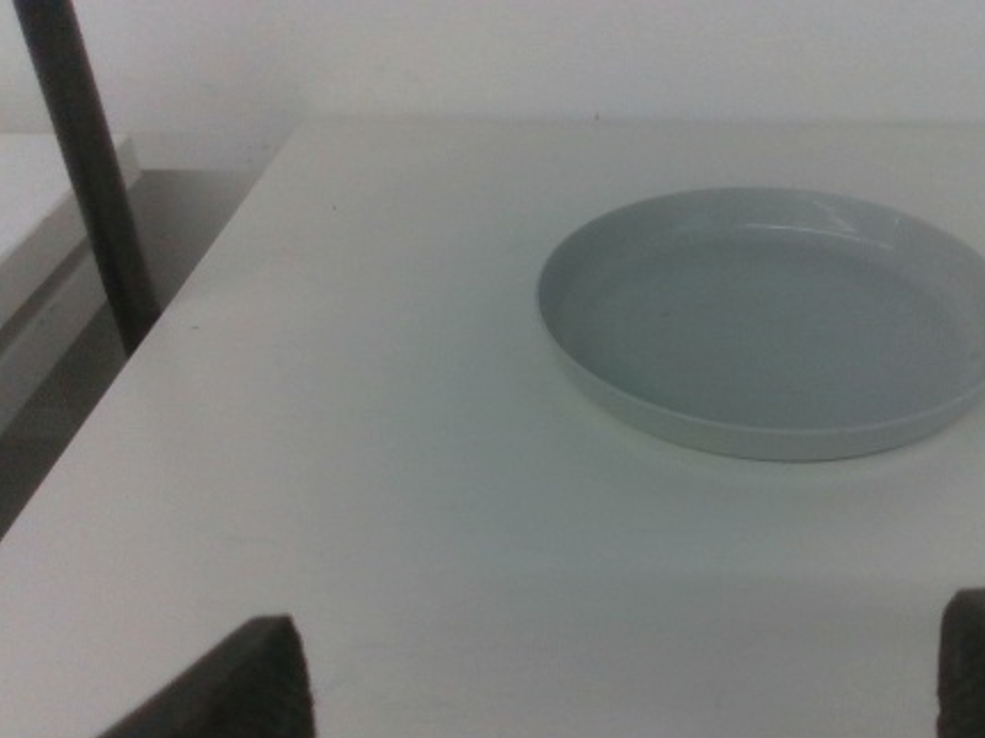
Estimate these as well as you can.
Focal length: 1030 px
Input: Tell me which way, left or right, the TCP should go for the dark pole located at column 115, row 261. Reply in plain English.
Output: Measured against the claw, the dark pole located at column 115, row 261 lies left.
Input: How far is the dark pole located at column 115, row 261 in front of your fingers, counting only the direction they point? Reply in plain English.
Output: The forward distance from the fingertips along the approach axis to the dark pole located at column 115, row 261 is 0.322 m.
